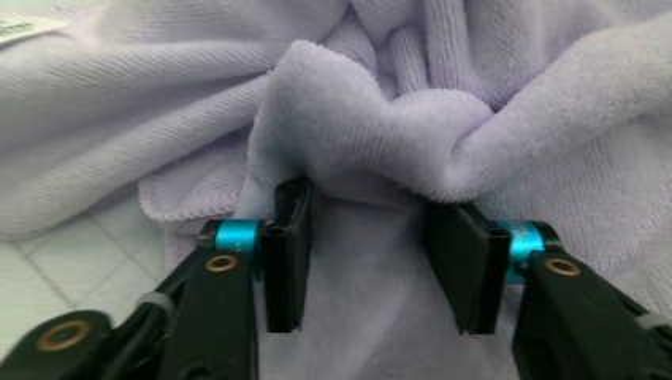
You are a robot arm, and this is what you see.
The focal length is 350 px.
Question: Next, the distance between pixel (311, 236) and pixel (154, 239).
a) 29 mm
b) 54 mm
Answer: b

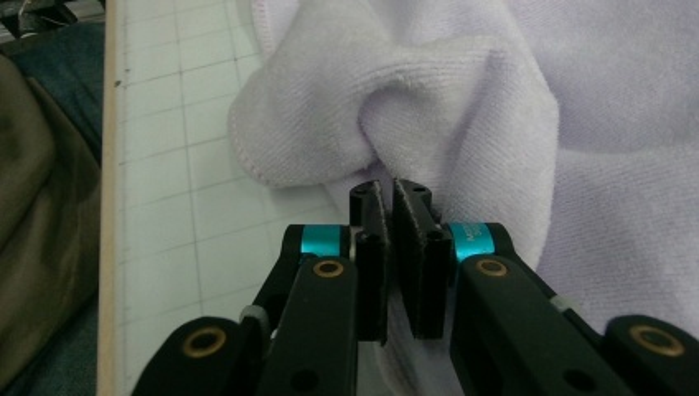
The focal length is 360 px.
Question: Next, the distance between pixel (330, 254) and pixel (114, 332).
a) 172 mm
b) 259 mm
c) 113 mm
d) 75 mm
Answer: d

